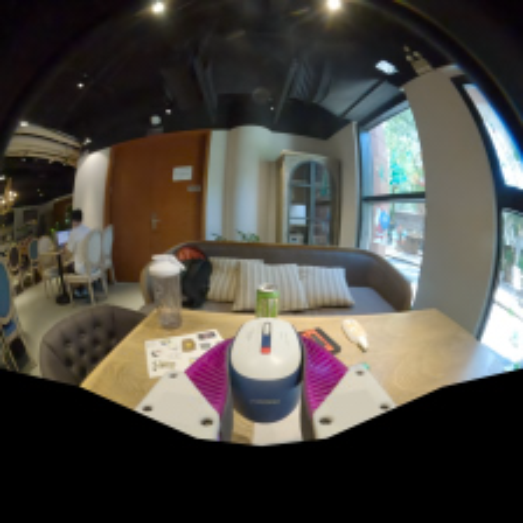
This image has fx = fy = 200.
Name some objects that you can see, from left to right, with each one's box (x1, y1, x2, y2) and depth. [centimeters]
- white chair: [65, 229, 107, 306]; 191.7 cm
- white chair: [103, 224, 117, 283]; 247.8 cm
- gray sofa: [140, 240, 411, 315]; 140.4 cm
- clear plastic bottle: [149, 254, 182, 329]; 52.0 cm
- black backpack: [182, 259, 212, 308]; 136.7 cm
- striped pillow: [208, 257, 264, 301]; 143.9 cm
- striped pillow: [233, 262, 308, 311]; 136.4 cm
- green can: [257, 283, 280, 318]; 49.9 cm
- wooden cabinet: [276, 152, 341, 245]; 264.1 cm
- striped pillow: [299, 266, 355, 308]; 130.2 cm

